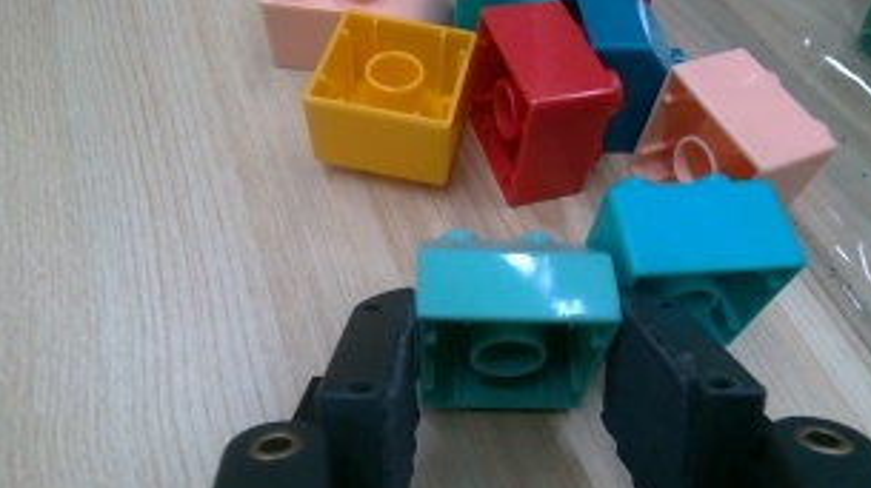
(1) To touch the teal brick located at (515, 326) and then the pink brick located at (735, 129), should the gripper travel to the right or left?
Solution: right
(2) Would the yellow brick located at (386, 92) have to shift left in the image to move horizontally toward the pink brick located at (735, 129)?
Solution: no
(3) Sorting the yellow brick located at (386, 92) and the red brick located at (544, 92) by pixel x in descending order, which comes first, the red brick located at (544, 92) or the yellow brick located at (386, 92)?
Solution: the red brick
(4) Cutting a taut straight cable from the camera to each object, which object, the teal brick located at (515, 326) or the yellow brick located at (386, 92), gets the shorter cable?
Solution: the teal brick
